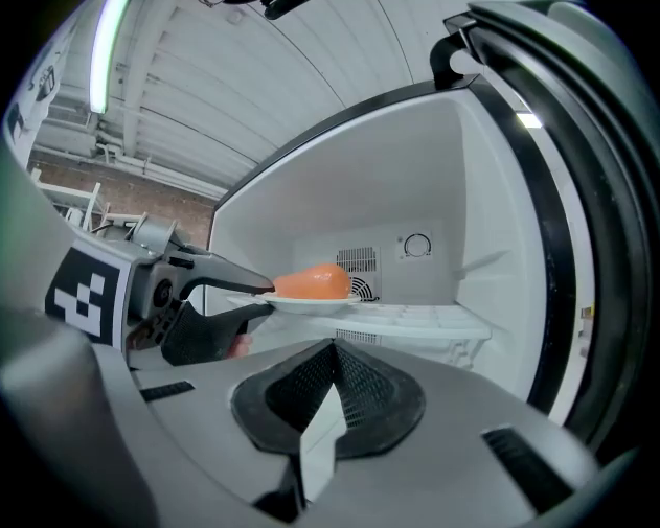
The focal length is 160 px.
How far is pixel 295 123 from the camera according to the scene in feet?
4.685

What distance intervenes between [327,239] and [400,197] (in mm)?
191

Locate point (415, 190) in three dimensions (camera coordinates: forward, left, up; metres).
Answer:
(0.163, -0.101, 0.087)

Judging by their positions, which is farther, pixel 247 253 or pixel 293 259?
pixel 293 259

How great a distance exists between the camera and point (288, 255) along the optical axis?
1.258 feet

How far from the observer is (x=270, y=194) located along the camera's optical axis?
19.6 cm

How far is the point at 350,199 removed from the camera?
0.653 ft

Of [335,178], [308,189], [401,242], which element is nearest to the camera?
[335,178]

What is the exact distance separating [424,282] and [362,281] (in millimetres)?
108

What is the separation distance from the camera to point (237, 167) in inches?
82.21

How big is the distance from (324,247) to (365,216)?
5.08 inches

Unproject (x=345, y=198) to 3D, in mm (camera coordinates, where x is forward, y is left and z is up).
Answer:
(198, -21, 87)

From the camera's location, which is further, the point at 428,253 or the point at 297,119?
the point at 297,119

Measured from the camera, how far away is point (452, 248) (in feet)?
0.599

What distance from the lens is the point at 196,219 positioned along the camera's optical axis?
2069mm

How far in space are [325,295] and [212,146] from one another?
2.730 meters

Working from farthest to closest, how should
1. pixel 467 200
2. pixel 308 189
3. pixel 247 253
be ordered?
pixel 247 253
pixel 308 189
pixel 467 200

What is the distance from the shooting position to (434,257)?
0.729 ft

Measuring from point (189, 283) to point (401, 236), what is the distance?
0.292 metres

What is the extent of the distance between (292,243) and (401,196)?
28.5 centimetres

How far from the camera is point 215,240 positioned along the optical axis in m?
0.249

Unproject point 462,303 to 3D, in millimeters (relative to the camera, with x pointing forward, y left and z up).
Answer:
(135, -141, -43)

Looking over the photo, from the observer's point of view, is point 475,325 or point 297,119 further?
point 297,119
